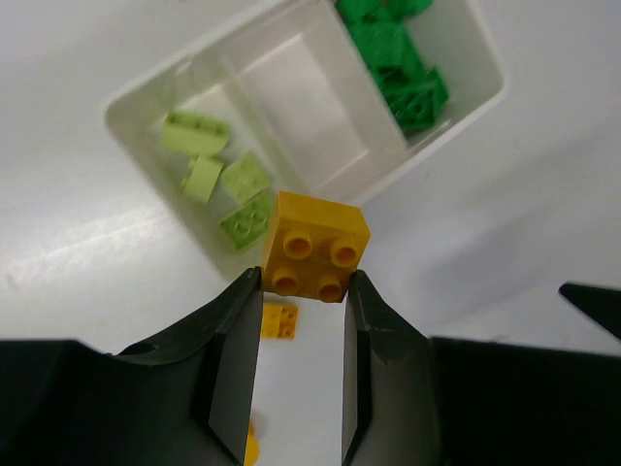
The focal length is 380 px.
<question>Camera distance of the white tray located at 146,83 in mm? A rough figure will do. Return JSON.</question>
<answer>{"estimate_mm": 222}</answer>
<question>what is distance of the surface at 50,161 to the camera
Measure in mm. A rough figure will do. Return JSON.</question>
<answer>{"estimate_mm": 289}</answer>
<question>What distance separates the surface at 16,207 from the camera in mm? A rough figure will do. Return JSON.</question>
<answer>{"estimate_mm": 286}</answer>
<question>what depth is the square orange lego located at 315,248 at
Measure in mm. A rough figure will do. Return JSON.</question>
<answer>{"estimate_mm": 132}</answer>
